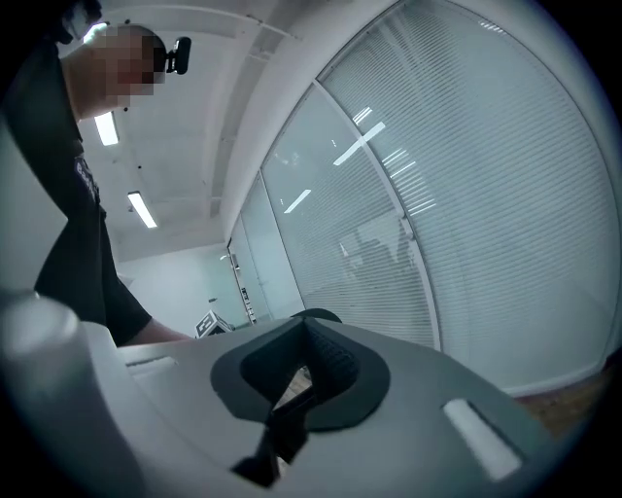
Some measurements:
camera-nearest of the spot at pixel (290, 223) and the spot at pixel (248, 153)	spot at pixel (290, 223)
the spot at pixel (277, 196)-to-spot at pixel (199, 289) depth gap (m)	1.66
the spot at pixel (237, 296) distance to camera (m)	3.67
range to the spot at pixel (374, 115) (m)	0.62
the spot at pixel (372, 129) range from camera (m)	0.65
